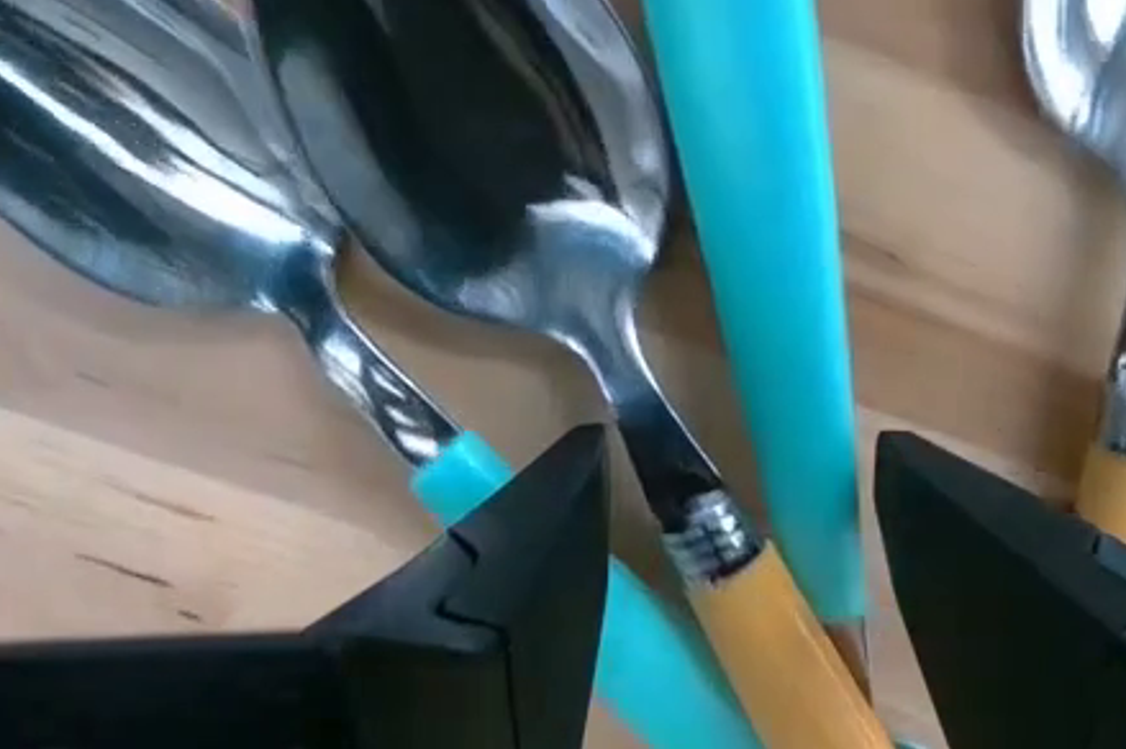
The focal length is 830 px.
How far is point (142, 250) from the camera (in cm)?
9.6
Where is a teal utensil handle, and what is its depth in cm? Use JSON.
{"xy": [660, 681], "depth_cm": 10.5}
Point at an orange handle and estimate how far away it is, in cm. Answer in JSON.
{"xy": [827, 740], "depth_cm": 9.9}
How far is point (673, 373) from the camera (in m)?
0.113
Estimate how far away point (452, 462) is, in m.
0.100
